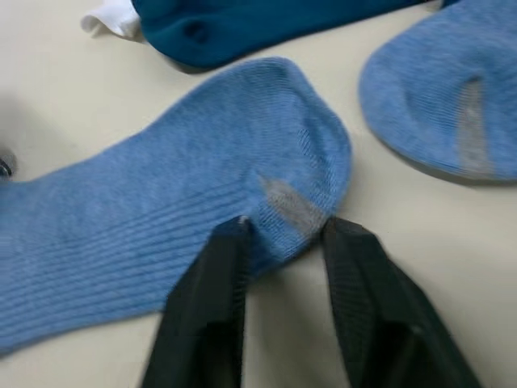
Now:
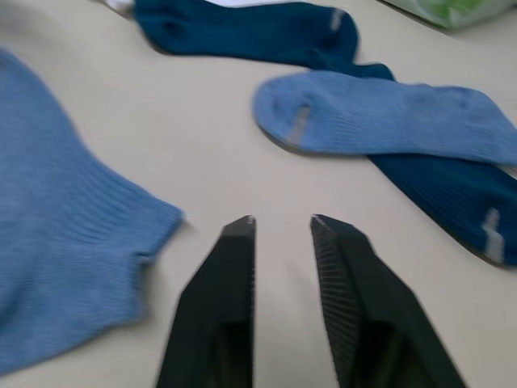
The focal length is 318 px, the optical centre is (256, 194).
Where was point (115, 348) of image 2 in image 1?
out of view
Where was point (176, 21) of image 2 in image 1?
[200, 17]
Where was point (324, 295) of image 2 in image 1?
on the gripper
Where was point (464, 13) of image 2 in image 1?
out of view
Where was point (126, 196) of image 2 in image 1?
out of view
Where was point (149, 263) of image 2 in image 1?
out of view
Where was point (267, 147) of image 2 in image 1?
[423, 189]
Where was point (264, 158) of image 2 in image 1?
[426, 216]
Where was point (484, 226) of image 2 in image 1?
out of view
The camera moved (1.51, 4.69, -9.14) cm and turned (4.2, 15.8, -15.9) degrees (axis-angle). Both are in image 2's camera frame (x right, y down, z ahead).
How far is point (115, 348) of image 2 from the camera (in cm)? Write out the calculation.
In image 1: out of view, so can't triangulate
Depth ≈ 12.0 cm
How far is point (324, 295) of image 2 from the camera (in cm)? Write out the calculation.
In image 1: it moves with the camera, so can't triangulate
Depth ≈ 8.7 cm
